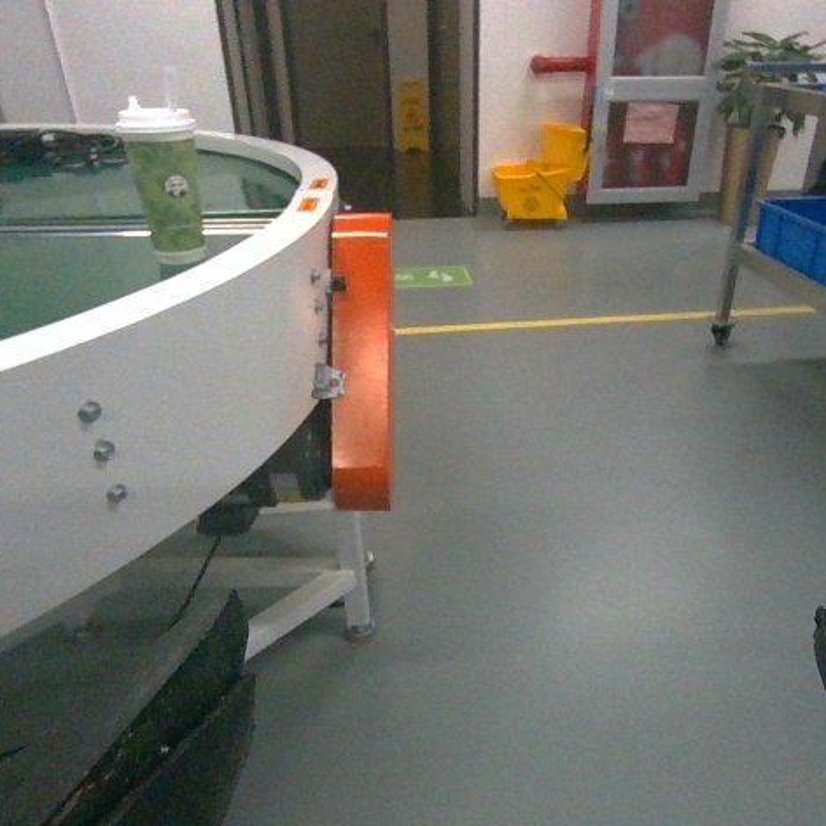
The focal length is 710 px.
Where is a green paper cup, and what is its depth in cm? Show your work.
Pixel: (163, 175)
Opposite edges: (133, 182), (197, 162)
Apparent size = sqrt((197 - 133)^2 + (182 - 162)^2) = 67 px
Actual size ≈ 7.9 cm
Distance from the camera = focal length * actual size / apparent size = 710 * 7.9 / 67 = 83.7 cm
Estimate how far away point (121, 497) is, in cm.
67.9
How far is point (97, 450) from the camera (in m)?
0.644
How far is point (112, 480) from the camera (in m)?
0.667
